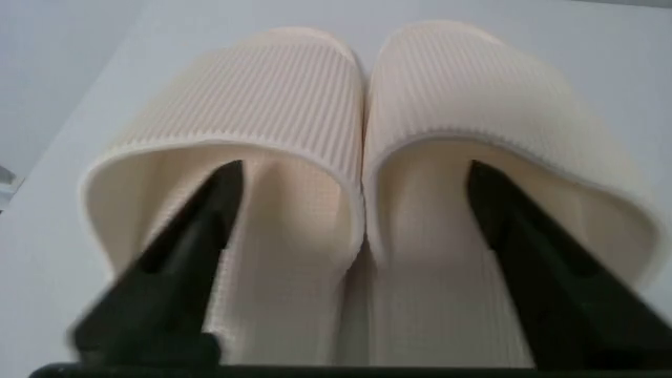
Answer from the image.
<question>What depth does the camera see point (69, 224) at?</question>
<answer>155 mm or so.</answer>
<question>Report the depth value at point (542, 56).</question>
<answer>I'd say 214 mm.</answer>
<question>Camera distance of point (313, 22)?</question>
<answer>That's 230 mm.</answer>
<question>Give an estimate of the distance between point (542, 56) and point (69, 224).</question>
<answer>~277 mm</answer>
